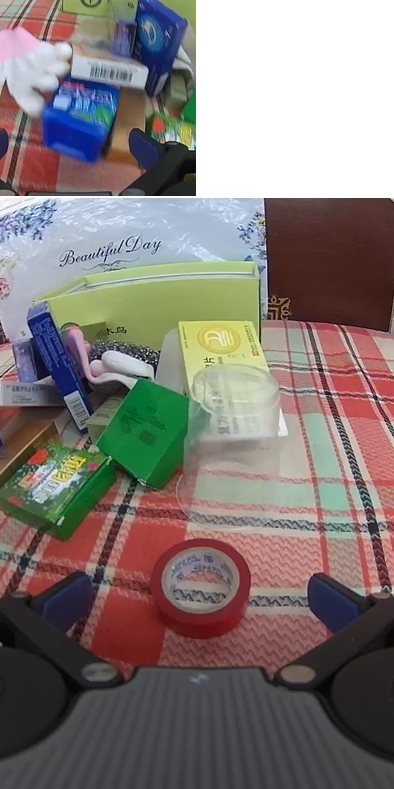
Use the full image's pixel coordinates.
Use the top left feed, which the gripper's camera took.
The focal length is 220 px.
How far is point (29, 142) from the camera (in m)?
0.205
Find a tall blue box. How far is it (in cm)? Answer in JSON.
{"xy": [157, 43], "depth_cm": 21.1}
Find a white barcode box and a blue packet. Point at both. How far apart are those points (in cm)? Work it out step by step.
White barcode box: pixel (108, 69), depth ~ 18.3 cm
Blue packet: pixel (81, 116), depth ~ 16.9 cm
Offset across the image ~ 4.4 cm
Depth offset = 18.3 - 16.9 = 1.4 cm
Distance = sqrt(offset across the image**2 + depth offset**2) = sqrt(4.4**2 + 1.4**2) = 4.6 cm
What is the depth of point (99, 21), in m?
0.352
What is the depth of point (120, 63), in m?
0.182
